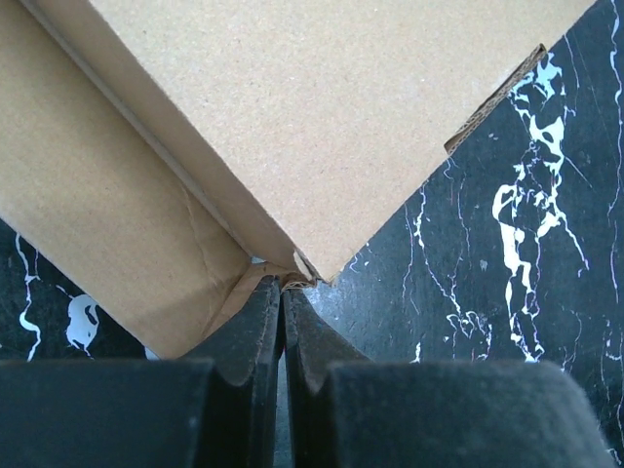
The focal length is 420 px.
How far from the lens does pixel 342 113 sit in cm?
12.5

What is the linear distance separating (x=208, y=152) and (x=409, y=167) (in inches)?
2.53

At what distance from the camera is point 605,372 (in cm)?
28.7

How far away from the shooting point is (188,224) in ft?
0.47

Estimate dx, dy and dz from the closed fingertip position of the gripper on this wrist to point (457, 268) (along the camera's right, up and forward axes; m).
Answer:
(0.089, 0.001, 0.080)

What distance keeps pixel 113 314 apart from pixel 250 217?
0.186 feet

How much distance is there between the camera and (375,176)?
131mm

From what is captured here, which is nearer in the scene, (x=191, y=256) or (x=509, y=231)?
(x=191, y=256)

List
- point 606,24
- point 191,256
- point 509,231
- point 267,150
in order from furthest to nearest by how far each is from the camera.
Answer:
point 606,24 > point 509,231 > point 191,256 > point 267,150

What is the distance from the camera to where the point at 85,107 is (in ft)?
0.41

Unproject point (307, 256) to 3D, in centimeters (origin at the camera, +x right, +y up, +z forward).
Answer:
(-0.1, -0.7, 12.2)

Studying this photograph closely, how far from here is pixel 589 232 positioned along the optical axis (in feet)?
0.89

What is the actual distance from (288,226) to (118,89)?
2.54 inches

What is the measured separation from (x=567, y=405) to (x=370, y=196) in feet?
0.33

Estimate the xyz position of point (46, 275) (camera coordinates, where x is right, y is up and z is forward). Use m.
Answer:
(-0.098, -0.015, 0.149)

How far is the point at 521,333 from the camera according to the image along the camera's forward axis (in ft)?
0.83

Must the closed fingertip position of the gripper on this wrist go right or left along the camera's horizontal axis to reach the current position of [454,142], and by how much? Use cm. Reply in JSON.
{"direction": "right", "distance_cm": 6.0}

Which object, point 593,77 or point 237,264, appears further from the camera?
point 593,77

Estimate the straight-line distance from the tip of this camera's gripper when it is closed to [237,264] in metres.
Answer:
0.02

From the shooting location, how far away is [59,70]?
12.3 centimetres

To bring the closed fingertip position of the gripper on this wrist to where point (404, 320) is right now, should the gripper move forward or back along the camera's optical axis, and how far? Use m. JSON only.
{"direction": "forward", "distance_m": 0.068}

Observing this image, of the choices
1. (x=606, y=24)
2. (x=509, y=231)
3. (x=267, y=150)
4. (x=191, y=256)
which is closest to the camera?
(x=267, y=150)

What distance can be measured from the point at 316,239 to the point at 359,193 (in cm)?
2.0

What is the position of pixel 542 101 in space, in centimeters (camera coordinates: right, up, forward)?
(13.1, 7.5, 24.6)

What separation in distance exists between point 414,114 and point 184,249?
8.9cm

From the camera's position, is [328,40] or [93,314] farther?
[93,314]

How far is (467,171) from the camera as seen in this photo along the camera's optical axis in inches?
8.93
